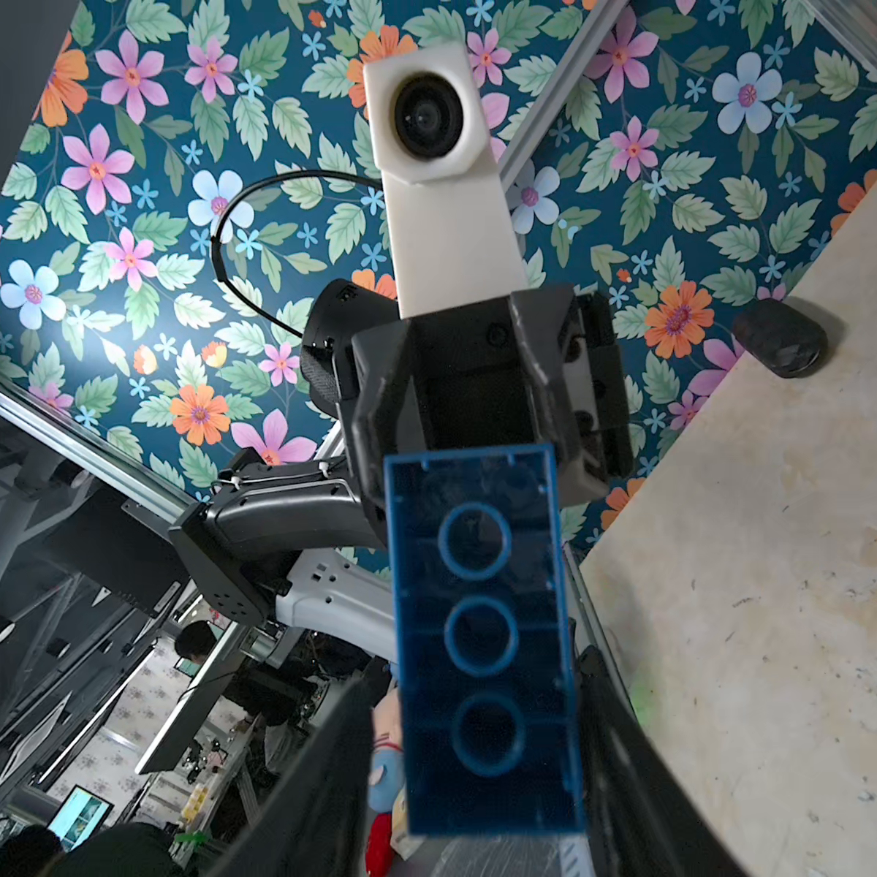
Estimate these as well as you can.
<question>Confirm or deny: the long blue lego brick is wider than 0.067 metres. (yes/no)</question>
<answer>no</answer>
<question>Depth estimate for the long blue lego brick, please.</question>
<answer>0.092 metres</answer>
